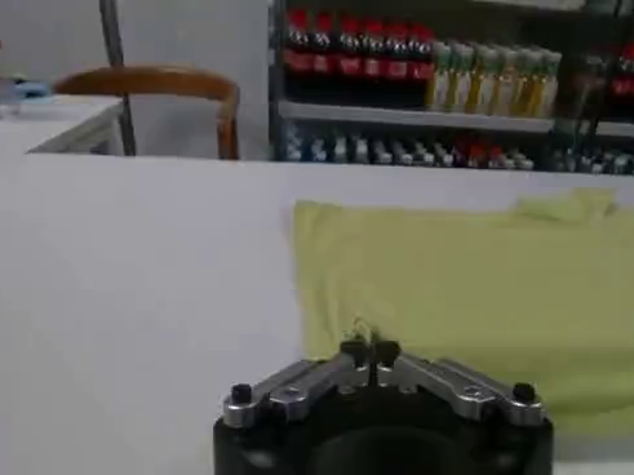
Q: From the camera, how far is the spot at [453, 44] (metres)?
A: 1.315 metres from the camera.
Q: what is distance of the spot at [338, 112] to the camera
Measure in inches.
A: I'd say 50.5 inches.
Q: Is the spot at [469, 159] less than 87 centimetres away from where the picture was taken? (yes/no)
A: No
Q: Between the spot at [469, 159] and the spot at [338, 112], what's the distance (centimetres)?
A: The distance is about 47.4 centimetres.
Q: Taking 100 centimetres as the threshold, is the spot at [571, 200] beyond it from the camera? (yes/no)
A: No
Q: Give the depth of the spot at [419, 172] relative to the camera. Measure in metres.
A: About 0.616 metres.
